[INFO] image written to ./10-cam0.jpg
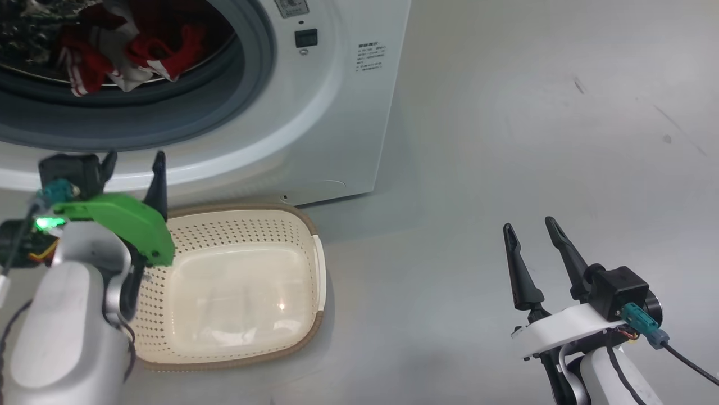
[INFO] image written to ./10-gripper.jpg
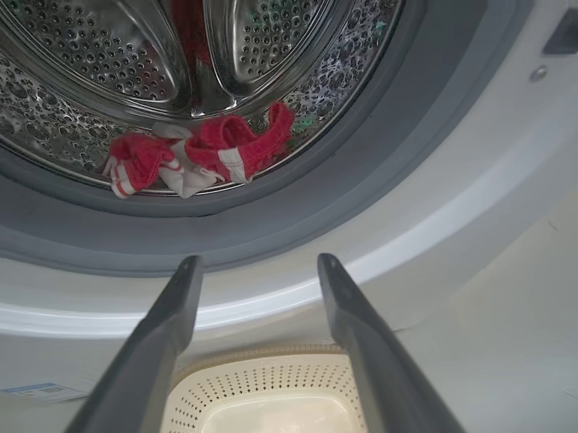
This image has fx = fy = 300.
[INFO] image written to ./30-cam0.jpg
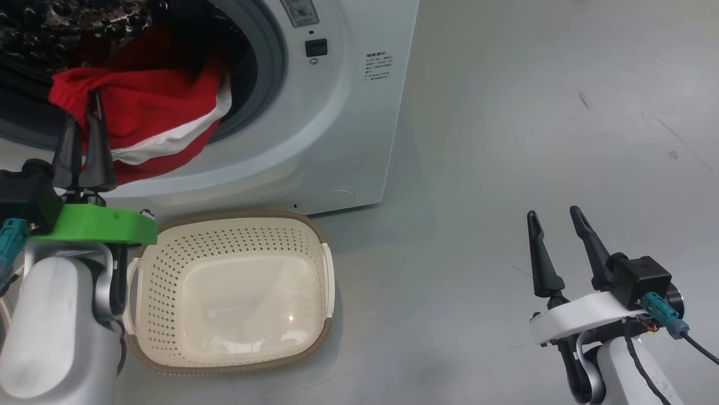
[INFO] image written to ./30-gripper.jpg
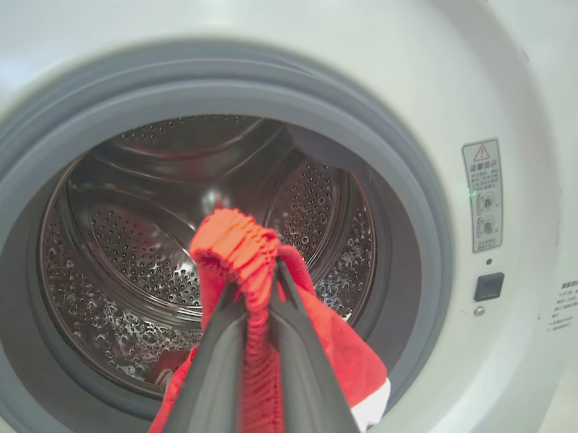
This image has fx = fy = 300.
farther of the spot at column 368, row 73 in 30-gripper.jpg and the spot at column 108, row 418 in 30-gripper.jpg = The spot at column 108, row 418 in 30-gripper.jpg
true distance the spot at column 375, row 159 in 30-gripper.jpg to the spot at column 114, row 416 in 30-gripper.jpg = 26.8cm
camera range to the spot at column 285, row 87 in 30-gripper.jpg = 13.8cm
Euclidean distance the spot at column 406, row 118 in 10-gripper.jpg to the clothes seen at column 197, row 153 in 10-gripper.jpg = 15.8cm
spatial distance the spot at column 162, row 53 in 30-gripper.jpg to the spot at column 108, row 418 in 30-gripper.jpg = 26.0cm
